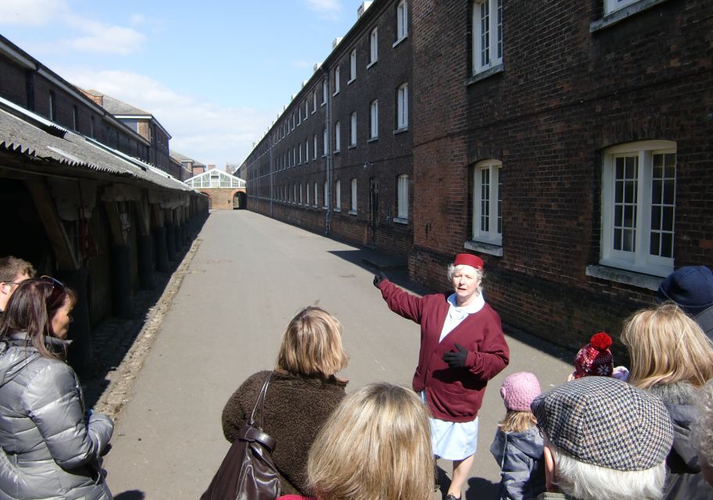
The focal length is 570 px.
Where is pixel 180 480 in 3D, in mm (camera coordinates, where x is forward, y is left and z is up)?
(4527, 1394, -1821)

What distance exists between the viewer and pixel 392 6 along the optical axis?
1931 centimetres

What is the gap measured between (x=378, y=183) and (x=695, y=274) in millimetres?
18034

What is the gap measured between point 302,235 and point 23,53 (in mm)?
16412

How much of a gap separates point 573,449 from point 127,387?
20.0 ft

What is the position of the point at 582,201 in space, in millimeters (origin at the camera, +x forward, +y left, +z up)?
(7801, -3084, 655)

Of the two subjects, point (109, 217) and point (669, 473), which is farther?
point (109, 217)

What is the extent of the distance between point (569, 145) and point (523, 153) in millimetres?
1123

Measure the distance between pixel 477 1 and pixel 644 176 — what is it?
5557 millimetres

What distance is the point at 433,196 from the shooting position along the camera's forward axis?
41.9 ft

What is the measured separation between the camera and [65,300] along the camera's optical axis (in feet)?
9.49

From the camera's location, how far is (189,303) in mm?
12023

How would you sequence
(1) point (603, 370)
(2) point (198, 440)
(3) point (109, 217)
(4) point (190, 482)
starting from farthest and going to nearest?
(3) point (109, 217)
(2) point (198, 440)
(4) point (190, 482)
(1) point (603, 370)

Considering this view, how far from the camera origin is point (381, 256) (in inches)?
773

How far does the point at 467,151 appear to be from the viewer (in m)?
10.9

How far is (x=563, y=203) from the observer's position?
8.18 metres

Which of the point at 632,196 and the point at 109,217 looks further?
the point at 109,217

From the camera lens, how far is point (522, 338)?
8805 mm

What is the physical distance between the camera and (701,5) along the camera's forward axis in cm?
600

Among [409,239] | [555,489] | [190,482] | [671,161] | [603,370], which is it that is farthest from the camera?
[409,239]

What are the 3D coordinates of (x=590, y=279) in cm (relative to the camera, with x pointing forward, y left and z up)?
(768, -314, -39)

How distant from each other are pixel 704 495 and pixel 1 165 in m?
4.91

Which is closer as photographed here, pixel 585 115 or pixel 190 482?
pixel 190 482
